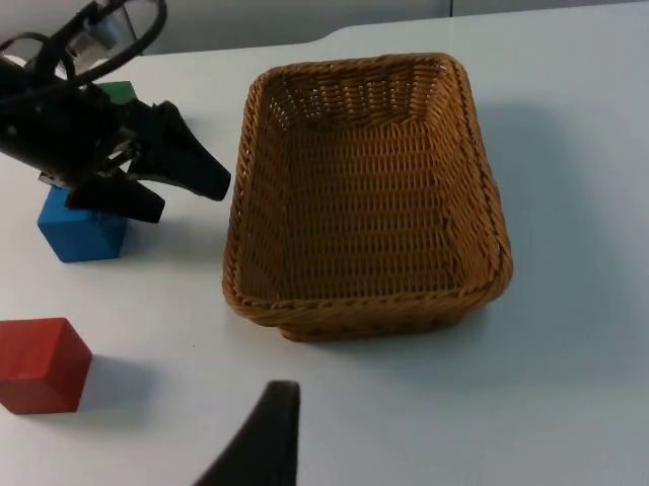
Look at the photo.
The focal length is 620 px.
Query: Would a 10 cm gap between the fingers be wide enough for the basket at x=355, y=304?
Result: No.
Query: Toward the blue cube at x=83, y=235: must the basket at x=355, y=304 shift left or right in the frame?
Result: Left.
